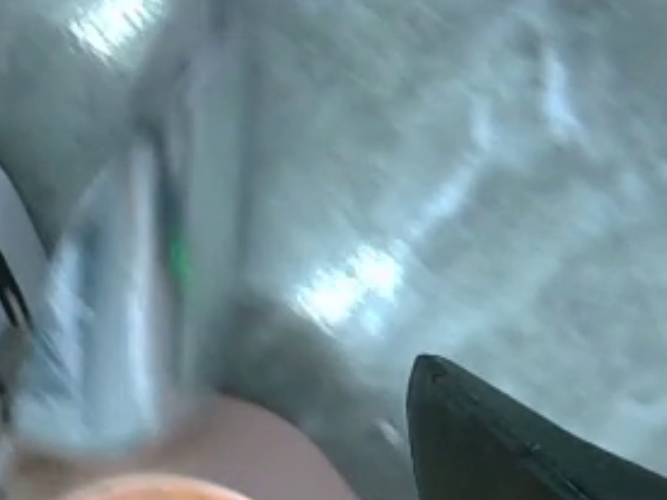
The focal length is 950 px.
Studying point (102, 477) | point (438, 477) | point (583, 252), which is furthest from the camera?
point (583, 252)

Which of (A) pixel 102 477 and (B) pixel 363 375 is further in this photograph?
(B) pixel 363 375

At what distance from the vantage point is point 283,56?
0.205 metres

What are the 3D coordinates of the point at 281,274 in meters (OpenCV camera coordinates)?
(-0.013, 0.006, 0.227)

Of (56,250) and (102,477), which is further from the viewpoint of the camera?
(56,250)

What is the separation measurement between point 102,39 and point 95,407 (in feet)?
0.265

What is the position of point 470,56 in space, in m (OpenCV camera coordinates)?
(0.027, -0.040, 0.204)

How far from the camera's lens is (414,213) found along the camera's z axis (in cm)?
22.0

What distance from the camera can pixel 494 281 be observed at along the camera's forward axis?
0.226 m

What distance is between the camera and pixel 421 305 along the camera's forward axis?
229 millimetres

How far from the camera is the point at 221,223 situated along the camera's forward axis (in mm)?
221

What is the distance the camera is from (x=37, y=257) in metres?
0.220

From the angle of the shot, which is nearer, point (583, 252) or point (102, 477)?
point (102, 477)

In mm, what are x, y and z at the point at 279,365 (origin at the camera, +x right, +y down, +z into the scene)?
(-14, 29, 238)

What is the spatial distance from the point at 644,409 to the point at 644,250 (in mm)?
42

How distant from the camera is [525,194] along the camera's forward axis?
8.53 inches

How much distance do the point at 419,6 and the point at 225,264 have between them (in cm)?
7.3

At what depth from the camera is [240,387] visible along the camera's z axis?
24.1 cm

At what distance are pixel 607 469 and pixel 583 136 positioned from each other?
0.119 meters

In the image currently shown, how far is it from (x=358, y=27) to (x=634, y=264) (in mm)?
81

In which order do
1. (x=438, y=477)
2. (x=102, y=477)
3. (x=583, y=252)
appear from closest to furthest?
(x=438, y=477)
(x=102, y=477)
(x=583, y=252)

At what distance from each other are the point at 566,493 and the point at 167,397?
108 millimetres

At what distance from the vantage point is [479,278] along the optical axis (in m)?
0.226
